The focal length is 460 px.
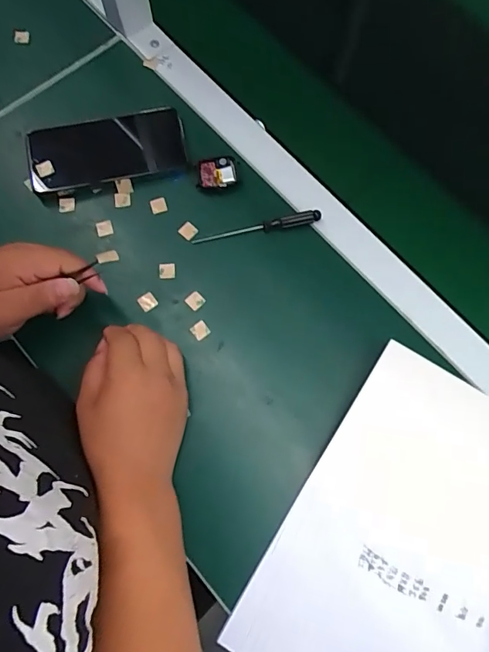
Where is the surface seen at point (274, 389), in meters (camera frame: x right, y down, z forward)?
(0.028, 0.060, 0.433)

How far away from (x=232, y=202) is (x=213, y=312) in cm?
12.0

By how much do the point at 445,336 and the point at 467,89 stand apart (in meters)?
0.41

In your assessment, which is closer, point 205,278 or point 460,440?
point 460,440

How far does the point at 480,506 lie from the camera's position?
1.309 feet

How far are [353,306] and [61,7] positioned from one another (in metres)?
0.52

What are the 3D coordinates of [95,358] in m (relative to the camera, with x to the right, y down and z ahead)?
(-0.127, 0.028, 0.395)

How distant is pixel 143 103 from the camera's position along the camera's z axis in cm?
51.2

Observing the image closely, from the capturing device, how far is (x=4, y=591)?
0.713 feet

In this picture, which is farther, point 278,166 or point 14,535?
point 278,166

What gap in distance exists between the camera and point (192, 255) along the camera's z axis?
0.47 m

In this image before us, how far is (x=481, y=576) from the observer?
38.4 cm

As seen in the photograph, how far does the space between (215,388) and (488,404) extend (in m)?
0.25

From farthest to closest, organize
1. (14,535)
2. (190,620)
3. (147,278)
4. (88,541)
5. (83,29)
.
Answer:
1. (83,29)
2. (147,278)
3. (190,620)
4. (88,541)
5. (14,535)

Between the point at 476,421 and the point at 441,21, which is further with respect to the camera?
the point at 441,21

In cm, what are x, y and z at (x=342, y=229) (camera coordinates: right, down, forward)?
(10.2, -10.1, 47.3)

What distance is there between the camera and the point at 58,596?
24.7 centimetres

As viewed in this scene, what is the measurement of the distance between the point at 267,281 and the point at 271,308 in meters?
0.03

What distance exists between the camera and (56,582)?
0.819ft

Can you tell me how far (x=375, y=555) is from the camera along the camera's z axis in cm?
39.2

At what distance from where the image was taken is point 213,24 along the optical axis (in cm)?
57.7

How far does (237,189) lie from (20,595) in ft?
1.27

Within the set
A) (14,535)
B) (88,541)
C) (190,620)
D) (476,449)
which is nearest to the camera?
(14,535)
